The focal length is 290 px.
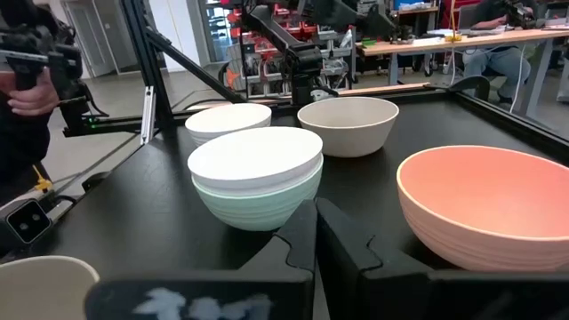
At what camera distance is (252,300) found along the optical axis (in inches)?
1.38

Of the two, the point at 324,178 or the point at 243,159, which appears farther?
the point at 324,178

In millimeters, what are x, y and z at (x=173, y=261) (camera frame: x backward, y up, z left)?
(-307, -108, 121)

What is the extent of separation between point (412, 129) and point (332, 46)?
5.864 ft

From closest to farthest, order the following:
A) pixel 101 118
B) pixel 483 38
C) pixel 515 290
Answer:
pixel 515 290 < pixel 101 118 < pixel 483 38

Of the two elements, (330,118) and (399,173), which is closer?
(399,173)

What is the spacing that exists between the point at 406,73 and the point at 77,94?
13.300 ft

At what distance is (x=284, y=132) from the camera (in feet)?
1.219

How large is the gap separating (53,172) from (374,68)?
378.5 cm

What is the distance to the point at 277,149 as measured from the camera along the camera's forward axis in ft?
1.145

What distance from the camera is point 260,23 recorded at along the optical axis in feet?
2.399

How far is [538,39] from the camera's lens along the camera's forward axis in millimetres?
1966

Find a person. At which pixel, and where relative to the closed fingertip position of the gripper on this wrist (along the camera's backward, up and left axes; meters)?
[27,99], offset (-0.299, 0.107, 0.383)

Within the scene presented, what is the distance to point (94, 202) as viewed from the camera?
1.433ft

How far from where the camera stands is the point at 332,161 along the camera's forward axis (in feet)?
1.531

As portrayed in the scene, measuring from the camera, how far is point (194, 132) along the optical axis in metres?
0.454

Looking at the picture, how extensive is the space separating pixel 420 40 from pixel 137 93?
11.068 ft

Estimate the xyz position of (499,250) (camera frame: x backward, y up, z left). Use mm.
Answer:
(-200, -63, -150)
